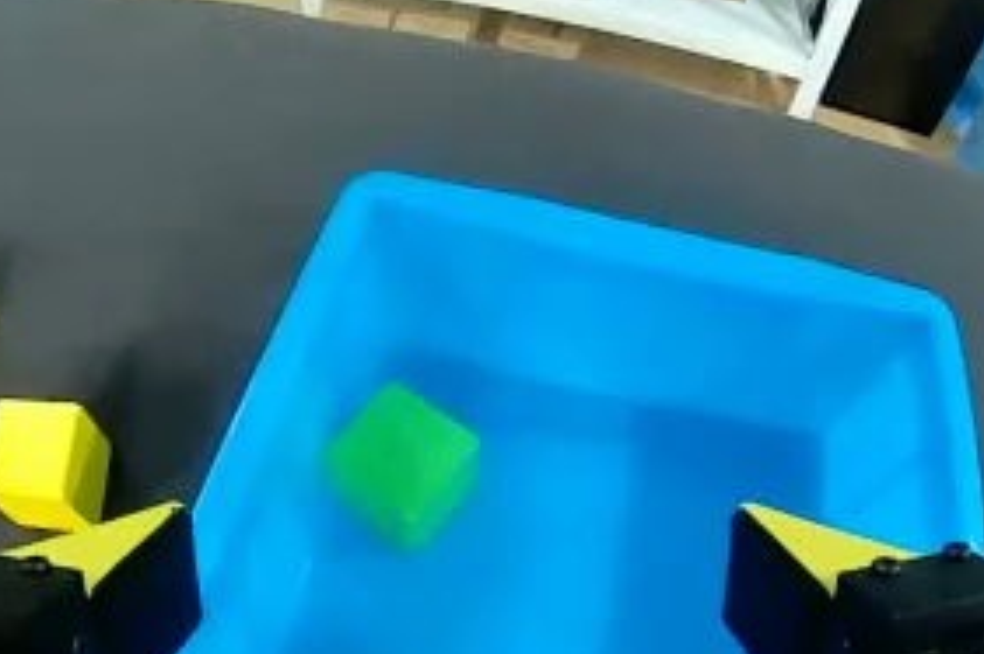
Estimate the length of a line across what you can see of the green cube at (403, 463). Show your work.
True size: about 3.4 cm
Opposite edges: (361, 516), (442, 415)
Size in pixels = sqrt((442 - 361)^2 + (516 - 415)^2) = 129 px
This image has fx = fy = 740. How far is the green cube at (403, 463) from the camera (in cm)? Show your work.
Depth = focal length * true size / size in pixels = 740 * 3.4 / 129 = 19.5 cm
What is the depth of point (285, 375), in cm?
15.5
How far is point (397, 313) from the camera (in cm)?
22.0
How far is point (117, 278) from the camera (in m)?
0.250
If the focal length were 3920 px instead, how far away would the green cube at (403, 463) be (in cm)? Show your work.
Depth = focal length * true size / size in pixels = 3920 * 3.4 / 129 = 103.3 cm
